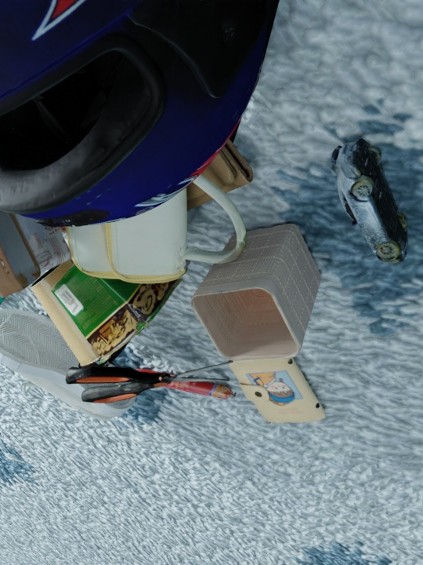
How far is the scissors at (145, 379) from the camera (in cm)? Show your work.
Opposite edges: (67, 383), (227, 383)
Physical size across the view ~ 19.8 cm
Size in pixels = 227 - 67 = 160 px
Focal length ~ 720 px
Distance = focal length * physical size / size in pixels = 720 * 19.8 / 160 = 89.1 cm
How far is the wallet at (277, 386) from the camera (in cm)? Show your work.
Opposite edges: (229, 364), (324, 417)
Physical size across the view ~ 13.3 cm
Size in pixels = sqrt((324 - 229)**2 + (417 - 364)**2) = 109 px
Distance = focal length * physical size / size in pixels = 720 * 13.3 / 109 = 87.9 cm
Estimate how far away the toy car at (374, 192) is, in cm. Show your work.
Opposite edges: (348, 141), (395, 263)
Physical size across the view ~ 11.5 cm
Size in pixels = sqrt((395 - 348)**2 + (263 - 141)**2) = 131 px
Distance = focal length * physical size / size in pixels = 720 * 11.5 / 131 = 63.2 cm
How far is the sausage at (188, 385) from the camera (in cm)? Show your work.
Opposite edges: (154, 383), (234, 394)
Physical size across the view ~ 10.9 cm
Size in pixels = sqrt((234 - 154)**2 + (394 - 383)**2) = 81 px
Distance = focal length * physical size / size in pixels = 720 * 10.9 / 81 = 96.9 cm
